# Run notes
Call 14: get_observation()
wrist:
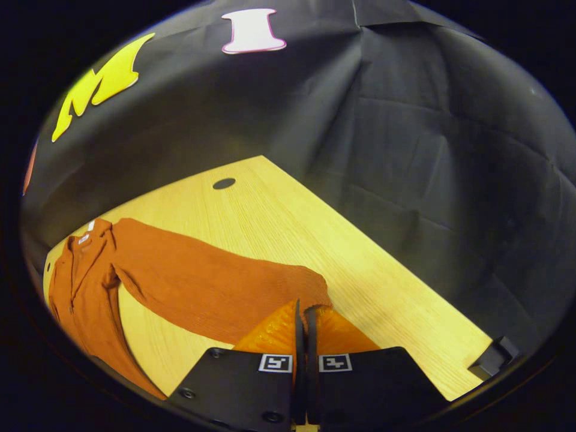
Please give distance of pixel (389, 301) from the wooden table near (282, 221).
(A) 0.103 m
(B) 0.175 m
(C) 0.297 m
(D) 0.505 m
B
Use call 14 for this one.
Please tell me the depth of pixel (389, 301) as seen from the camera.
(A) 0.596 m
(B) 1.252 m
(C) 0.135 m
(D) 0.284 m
C
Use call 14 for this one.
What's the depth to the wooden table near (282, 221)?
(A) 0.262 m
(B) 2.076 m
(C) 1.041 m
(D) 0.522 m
A
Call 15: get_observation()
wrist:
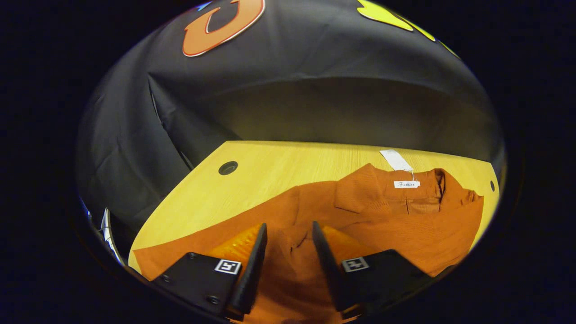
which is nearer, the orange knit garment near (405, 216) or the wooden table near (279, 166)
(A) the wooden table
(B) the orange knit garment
B
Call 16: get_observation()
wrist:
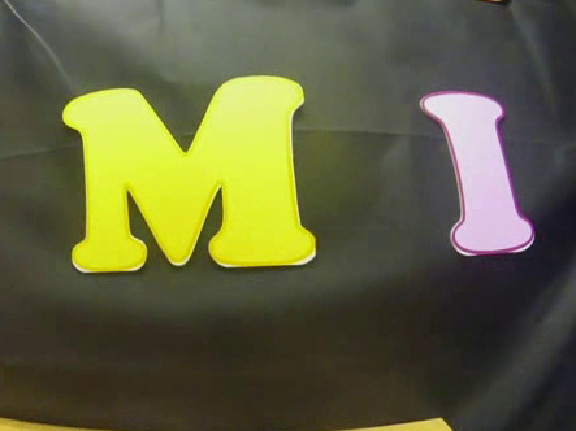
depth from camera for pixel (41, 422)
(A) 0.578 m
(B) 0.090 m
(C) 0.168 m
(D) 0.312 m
A
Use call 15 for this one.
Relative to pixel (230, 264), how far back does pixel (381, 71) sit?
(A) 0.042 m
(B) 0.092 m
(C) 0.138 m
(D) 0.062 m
B
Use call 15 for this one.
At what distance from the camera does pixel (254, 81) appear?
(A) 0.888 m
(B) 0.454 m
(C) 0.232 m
C
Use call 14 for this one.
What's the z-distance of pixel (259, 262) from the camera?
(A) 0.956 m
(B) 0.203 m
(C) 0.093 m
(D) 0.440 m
B
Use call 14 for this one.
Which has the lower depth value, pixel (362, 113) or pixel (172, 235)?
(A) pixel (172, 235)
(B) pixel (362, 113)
A
